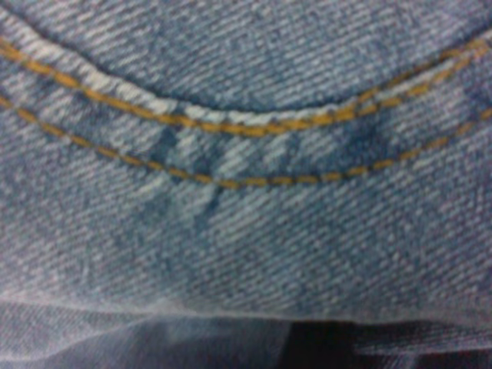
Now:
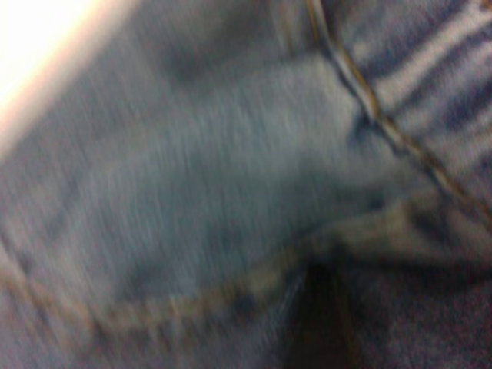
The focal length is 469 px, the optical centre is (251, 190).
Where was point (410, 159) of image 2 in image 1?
out of view
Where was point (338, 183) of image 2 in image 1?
out of view
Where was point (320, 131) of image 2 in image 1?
out of view
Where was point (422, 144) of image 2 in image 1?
out of view
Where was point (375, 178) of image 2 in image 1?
out of view
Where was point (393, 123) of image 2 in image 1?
out of view
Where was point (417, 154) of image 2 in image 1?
out of view
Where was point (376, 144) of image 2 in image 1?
out of view
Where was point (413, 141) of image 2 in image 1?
out of view
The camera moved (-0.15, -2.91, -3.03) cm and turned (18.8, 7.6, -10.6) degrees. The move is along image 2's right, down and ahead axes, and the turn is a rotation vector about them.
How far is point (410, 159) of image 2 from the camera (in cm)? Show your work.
In image 1: out of view, so can't triangulate
Depth ≈ 12.6 cm
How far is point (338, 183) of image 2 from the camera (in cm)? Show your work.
In image 1: out of view, so can't triangulate
Depth ≈ 12.9 cm
